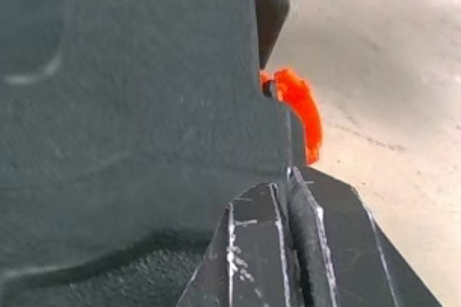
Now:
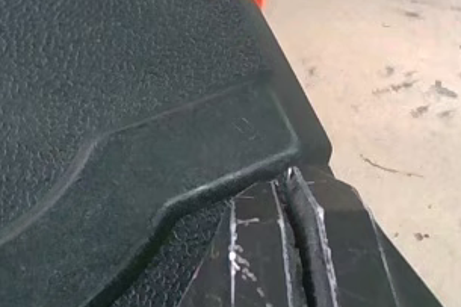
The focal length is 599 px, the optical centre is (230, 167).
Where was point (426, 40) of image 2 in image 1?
hidden
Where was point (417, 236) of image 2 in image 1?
out of view
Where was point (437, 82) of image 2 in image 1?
hidden
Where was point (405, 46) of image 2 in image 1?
hidden
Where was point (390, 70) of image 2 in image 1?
hidden
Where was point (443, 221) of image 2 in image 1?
out of view
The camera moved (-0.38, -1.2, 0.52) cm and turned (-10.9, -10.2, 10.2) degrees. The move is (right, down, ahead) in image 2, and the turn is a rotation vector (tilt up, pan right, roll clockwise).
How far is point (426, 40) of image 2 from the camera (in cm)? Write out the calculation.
Match in image 1: hidden, so can't triangulate
Depth by eye ≈ 18.4 cm
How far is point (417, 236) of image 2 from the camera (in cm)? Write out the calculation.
Match in image 1: out of view, so can't triangulate
Depth by eye ≈ 15.6 cm
